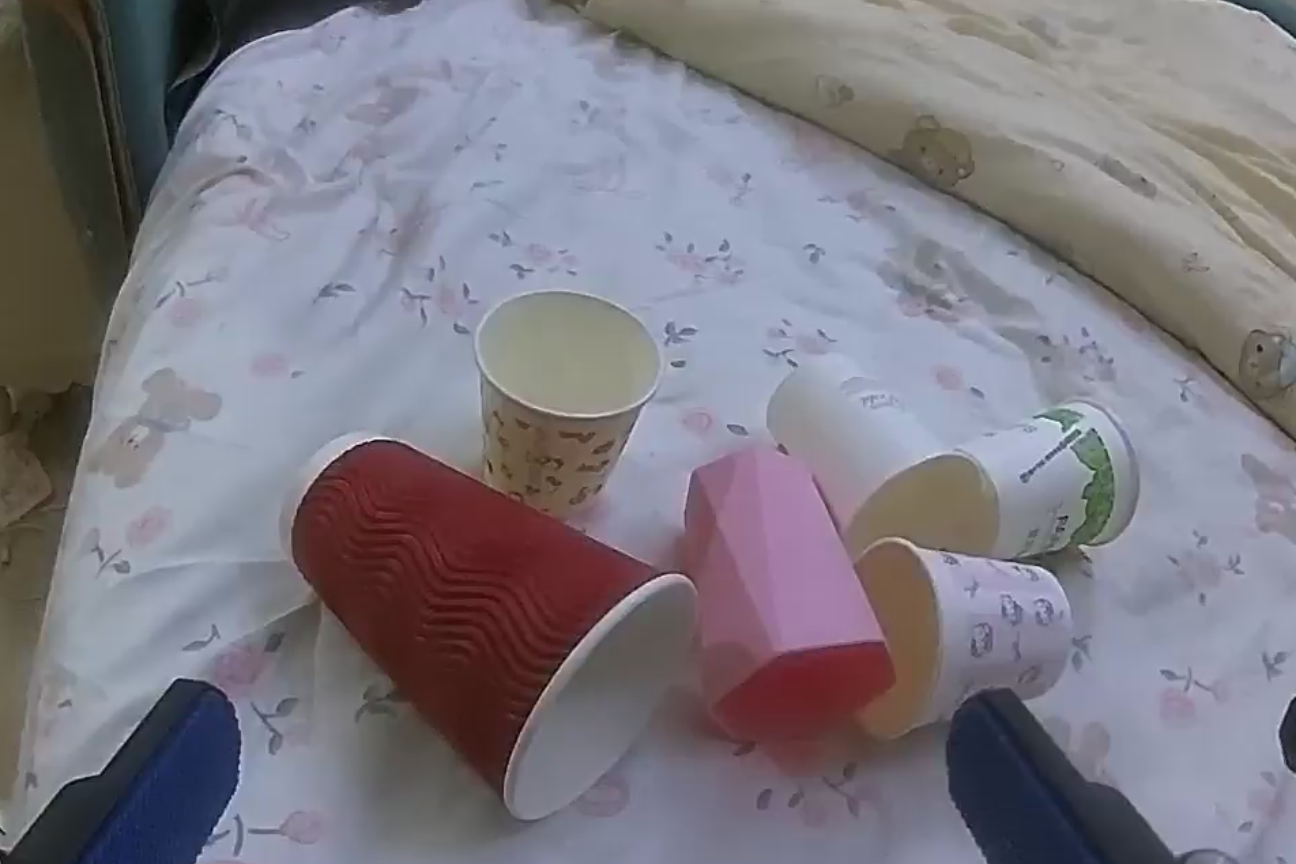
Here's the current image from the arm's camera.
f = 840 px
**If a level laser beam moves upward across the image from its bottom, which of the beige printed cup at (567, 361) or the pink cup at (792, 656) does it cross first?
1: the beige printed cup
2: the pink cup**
2

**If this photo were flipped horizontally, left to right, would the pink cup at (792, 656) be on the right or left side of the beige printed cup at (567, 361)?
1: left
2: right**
1

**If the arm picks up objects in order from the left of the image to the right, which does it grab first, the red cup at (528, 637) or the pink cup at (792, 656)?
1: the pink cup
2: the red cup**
2

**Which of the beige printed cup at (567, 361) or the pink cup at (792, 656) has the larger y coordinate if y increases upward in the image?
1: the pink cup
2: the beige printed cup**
2

